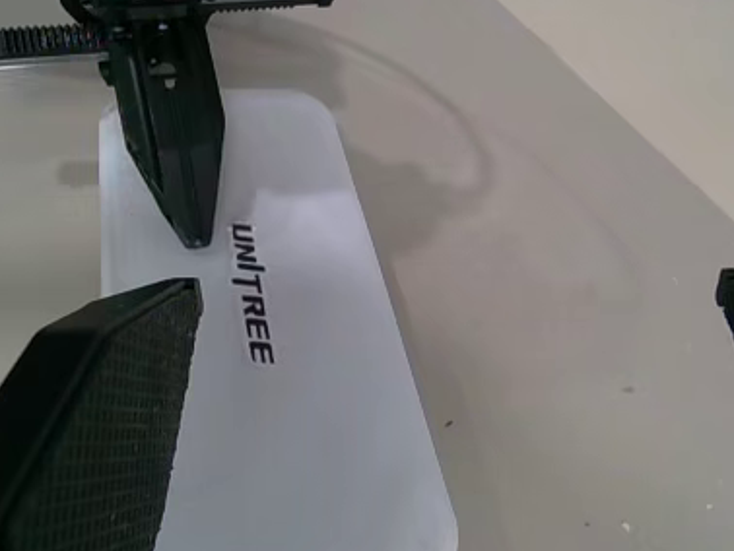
point (177, 45) depth from viewpoint	25.2 cm
distance from camera to point (268, 276)	24.9 cm
which nearer point (331, 175) or point (600, 97)	point (331, 175)
depth difference (point (583, 299) farther than point (733, 290))	19.6 cm
point (183, 200) distance from viewpoint	24.3 cm
distance point (600, 97) to point (733, 290)	33.3 cm
